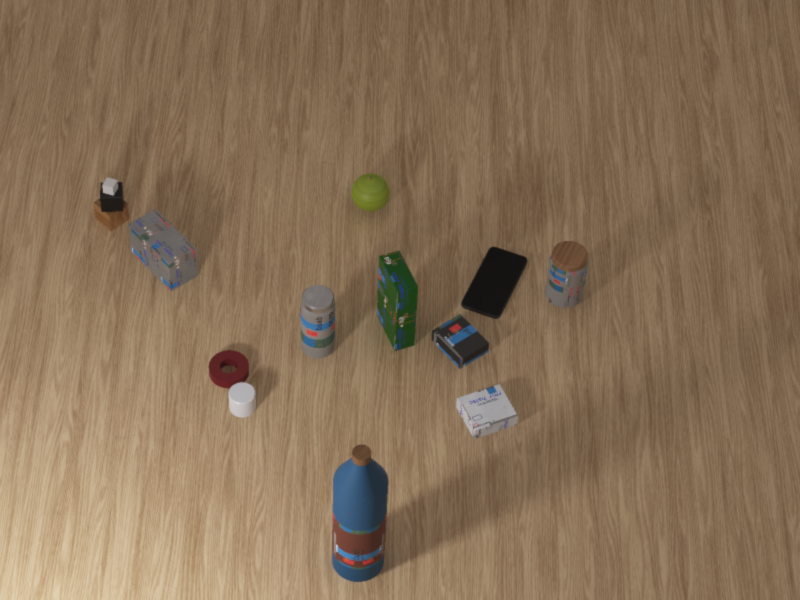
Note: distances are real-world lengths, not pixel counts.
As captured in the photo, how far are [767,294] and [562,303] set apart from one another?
1.288ft

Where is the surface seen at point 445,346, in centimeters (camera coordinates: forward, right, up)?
(368.6, 8.2, -8.4)

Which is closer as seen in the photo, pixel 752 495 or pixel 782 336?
pixel 752 495

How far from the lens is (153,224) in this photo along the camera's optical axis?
3.773 metres

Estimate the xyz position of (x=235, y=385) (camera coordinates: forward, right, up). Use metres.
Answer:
(3.588, -0.289, -0.150)

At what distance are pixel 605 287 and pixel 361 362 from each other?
49.2 centimetres

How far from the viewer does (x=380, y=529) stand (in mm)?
3297

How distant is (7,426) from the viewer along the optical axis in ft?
11.701

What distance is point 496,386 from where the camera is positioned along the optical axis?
142.71 inches

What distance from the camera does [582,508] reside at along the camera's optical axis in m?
3.499

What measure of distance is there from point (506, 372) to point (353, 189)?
488 mm

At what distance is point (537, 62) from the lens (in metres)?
4.195

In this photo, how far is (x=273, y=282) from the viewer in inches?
149.45

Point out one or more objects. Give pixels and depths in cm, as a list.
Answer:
- bottle (359,516): 323.8 cm

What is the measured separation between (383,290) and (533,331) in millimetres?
296

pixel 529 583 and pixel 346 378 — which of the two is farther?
pixel 346 378

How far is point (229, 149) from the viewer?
13.152ft
